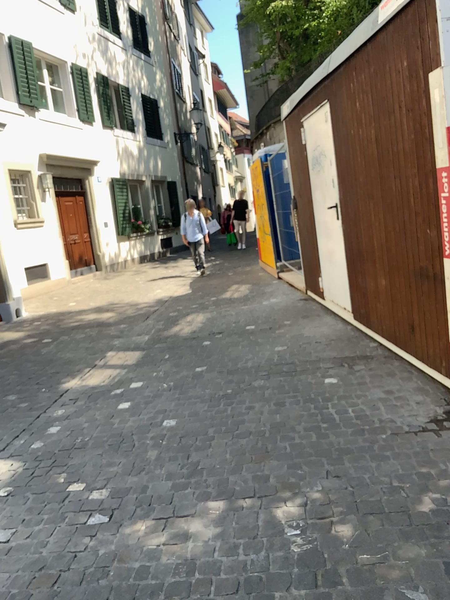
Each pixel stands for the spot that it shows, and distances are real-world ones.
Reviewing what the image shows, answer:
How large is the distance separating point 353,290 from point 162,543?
3125 millimetres

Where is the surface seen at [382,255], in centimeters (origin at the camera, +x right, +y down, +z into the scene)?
(118, -32, 382)

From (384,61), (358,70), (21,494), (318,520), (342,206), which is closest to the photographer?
(318,520)

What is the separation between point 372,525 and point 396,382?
159 cm

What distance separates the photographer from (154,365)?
4.81 m

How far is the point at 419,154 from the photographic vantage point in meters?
3.00

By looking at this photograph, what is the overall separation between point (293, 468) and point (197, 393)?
142 centimetres

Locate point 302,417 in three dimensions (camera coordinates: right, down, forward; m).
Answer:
(0.48, 0.75, 3.19)

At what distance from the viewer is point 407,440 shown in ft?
8.86

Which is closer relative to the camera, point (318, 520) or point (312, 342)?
point (318, 520)

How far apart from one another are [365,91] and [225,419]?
2514 mm

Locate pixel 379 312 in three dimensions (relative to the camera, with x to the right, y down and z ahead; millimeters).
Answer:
(1247, 109, 4105)

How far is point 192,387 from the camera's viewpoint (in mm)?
4074

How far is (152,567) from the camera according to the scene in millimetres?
2041

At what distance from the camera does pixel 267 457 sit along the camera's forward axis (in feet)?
9.07

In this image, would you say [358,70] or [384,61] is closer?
[384,61]

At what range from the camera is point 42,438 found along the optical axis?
3500 millimetres

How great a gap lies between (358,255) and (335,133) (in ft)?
3.69

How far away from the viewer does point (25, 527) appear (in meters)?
2.47

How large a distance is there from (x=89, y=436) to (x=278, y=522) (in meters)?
1.67

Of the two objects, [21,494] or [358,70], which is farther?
[358,70]

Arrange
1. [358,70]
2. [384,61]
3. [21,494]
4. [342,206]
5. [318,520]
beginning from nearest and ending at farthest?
[318,520] < [21,494] < [384,61] < [358,70] < [342,206]

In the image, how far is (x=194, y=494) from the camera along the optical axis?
2512 millimetres
